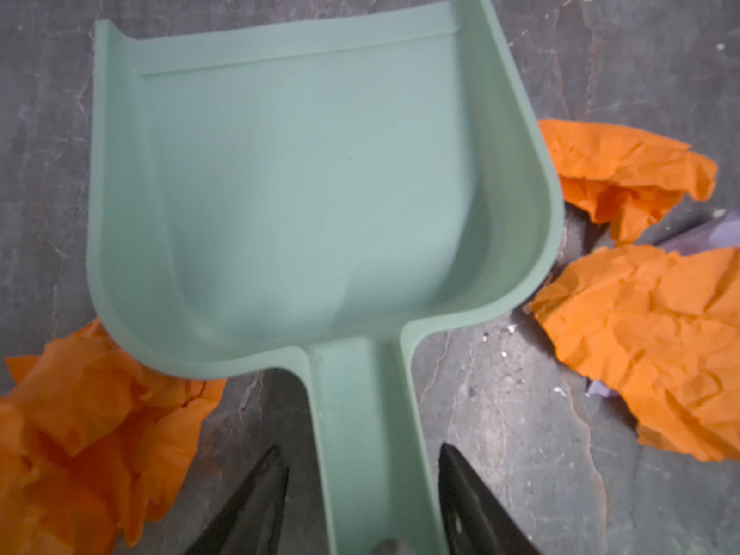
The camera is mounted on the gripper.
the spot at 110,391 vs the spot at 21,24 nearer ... The spot at 110,391.
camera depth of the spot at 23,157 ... 11.7cm.
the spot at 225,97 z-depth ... 12.3cm.
